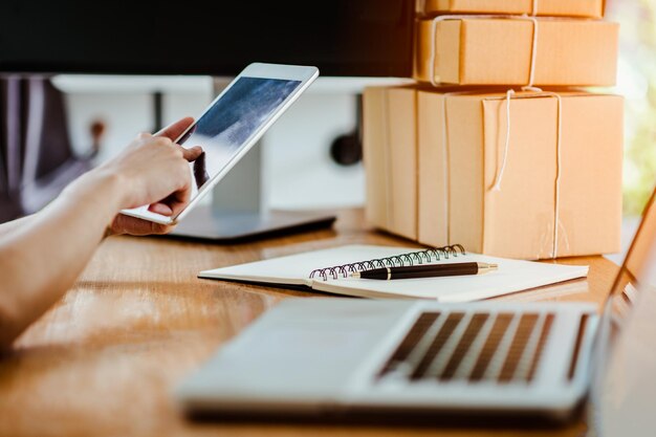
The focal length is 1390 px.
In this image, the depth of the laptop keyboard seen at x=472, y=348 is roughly 88.4 centimeters.
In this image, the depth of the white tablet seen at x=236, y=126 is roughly 118.4 centimeters.
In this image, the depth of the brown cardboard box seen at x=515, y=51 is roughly 122.4 centimeters.
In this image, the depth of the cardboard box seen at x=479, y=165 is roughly 119.2 centimeters.
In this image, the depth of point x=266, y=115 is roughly 117.4 centimeters.
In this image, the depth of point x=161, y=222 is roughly 115.1 centimeters.
